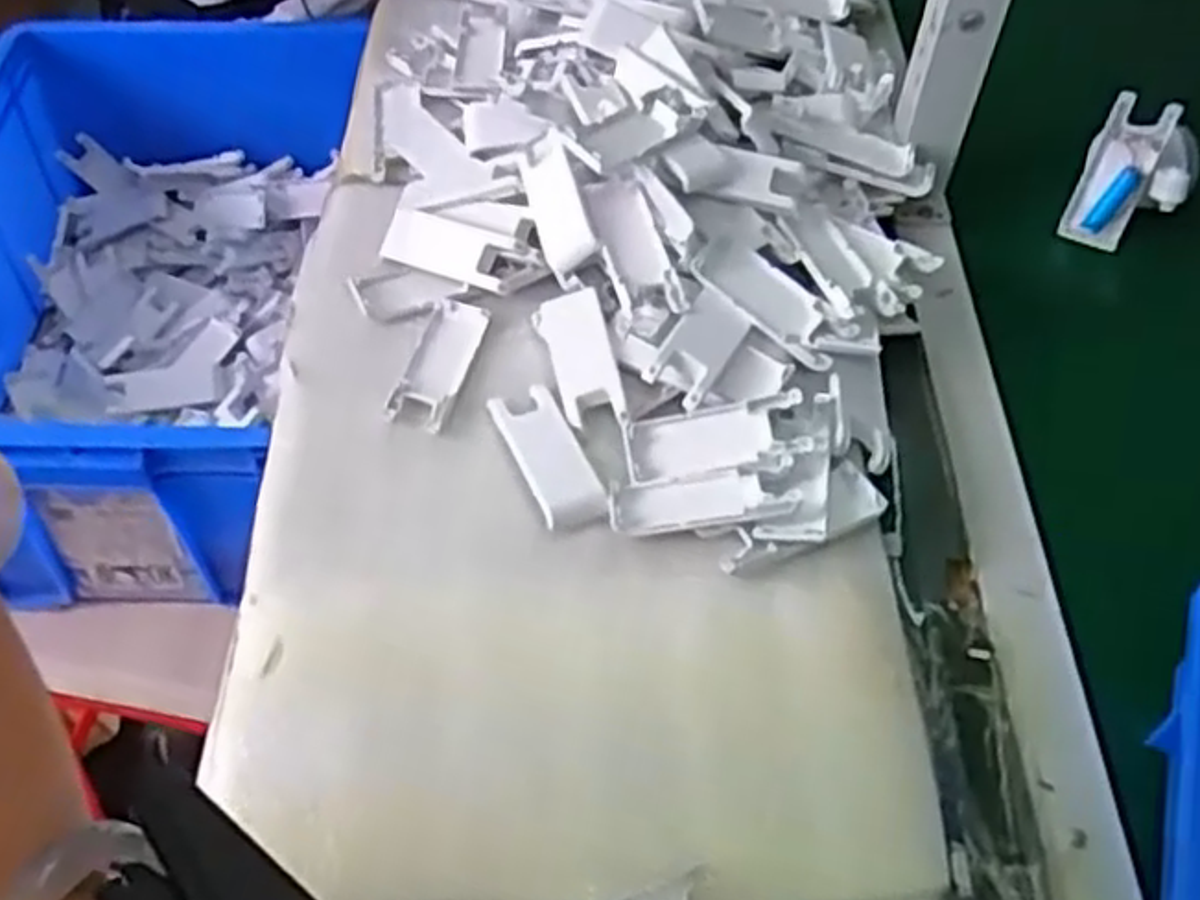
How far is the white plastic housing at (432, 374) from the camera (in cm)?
71.9
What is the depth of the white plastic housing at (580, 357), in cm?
71.1
